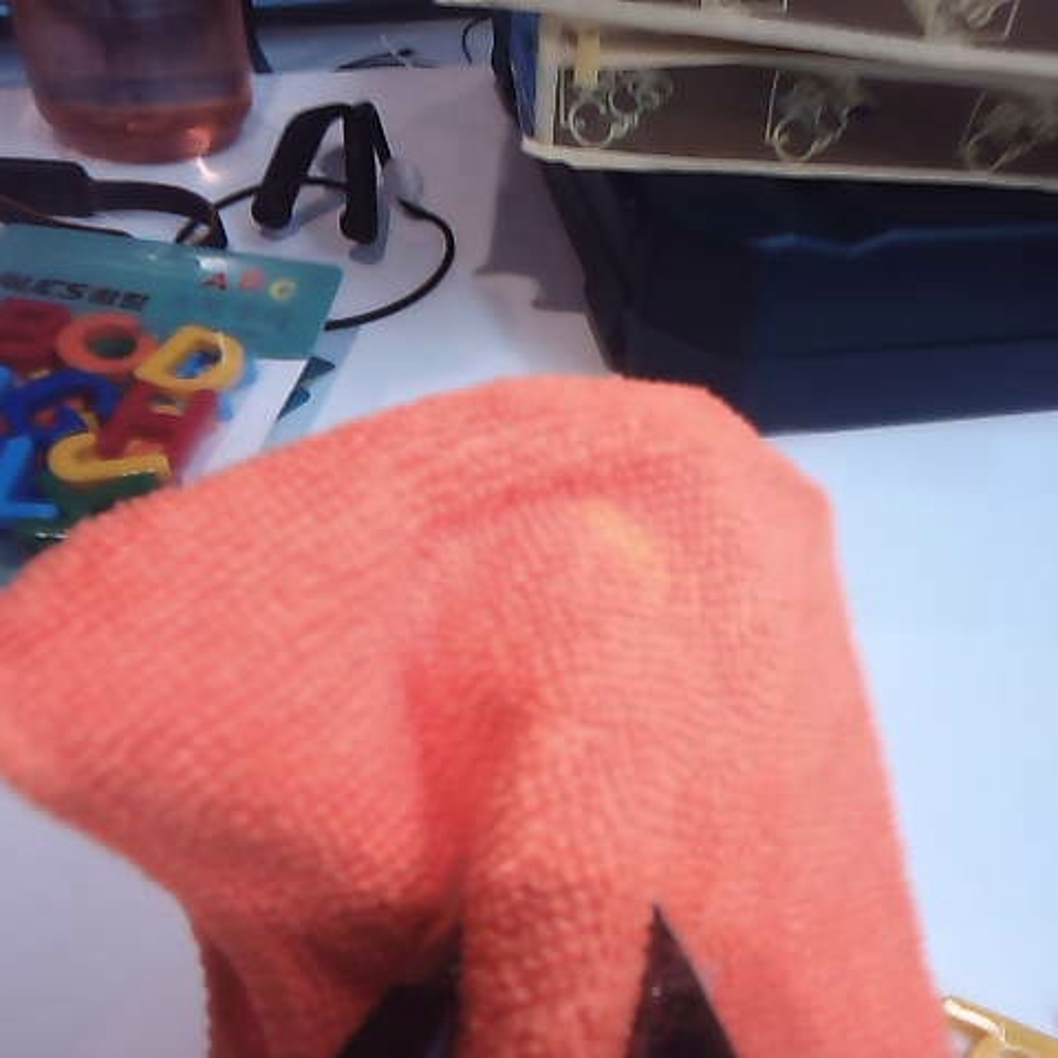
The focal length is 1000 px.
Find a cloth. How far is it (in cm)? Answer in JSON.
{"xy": [479, 726], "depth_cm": 9.2}
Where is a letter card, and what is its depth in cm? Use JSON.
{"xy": [84, 397], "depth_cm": 31.7}
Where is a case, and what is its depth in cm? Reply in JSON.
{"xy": [902, 307], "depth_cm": 37.1}
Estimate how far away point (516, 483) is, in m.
0.10
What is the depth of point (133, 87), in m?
0.46
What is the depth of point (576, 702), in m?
0.09
